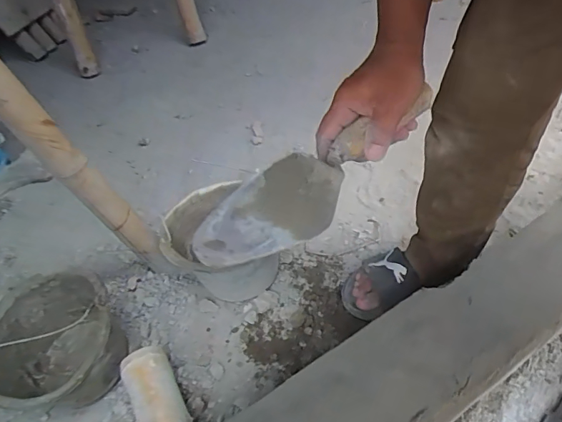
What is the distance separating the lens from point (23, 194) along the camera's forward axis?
4.114ft

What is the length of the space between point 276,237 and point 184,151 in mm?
1019

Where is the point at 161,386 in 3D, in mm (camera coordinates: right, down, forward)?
(-176, 261, 679)

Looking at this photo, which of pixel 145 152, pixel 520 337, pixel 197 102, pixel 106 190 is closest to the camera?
pixel 520 337

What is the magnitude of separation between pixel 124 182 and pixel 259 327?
63.2 cm

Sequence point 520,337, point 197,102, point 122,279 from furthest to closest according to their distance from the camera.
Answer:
point 197,102 > point 122,279 > point 520,337

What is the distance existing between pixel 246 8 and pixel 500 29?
1.886 metres

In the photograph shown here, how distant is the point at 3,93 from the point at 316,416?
1.895 feet

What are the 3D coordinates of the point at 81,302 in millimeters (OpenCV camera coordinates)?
(-388, 179, 910)

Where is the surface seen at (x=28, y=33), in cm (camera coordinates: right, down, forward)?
(-96.9, -68.1, 182.2)

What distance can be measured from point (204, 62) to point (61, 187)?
32.11 inches

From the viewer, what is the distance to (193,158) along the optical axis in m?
1.329

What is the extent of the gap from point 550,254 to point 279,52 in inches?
61.34

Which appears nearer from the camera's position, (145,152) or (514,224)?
(514,224)

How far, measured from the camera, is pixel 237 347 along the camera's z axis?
2.777 feet

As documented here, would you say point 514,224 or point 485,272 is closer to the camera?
point 485,272

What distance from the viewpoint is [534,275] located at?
0.614m

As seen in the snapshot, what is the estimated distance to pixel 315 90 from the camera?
1830 mm

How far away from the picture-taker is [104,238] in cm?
111.5

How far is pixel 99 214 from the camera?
802 millimetres

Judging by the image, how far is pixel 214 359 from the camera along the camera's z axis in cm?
83.0

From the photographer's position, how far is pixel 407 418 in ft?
1.636

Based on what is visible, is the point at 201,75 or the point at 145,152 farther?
the point at 201,75
